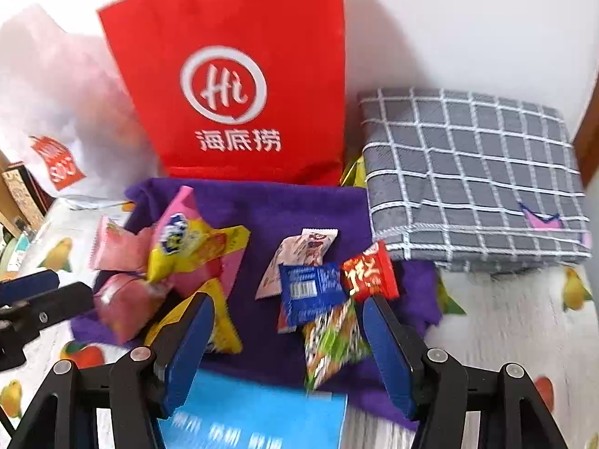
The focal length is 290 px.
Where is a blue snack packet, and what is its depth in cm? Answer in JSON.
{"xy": [310, 289], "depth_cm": 22.8}
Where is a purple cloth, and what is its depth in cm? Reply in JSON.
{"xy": [274, 212], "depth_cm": 33.1}
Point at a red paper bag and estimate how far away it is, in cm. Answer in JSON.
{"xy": [230, 59], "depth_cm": 21.5}
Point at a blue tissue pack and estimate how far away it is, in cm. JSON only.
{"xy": [254, 439], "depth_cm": 14.9}
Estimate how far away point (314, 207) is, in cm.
31.9
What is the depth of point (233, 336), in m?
0.241
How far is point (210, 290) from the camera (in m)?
0.237
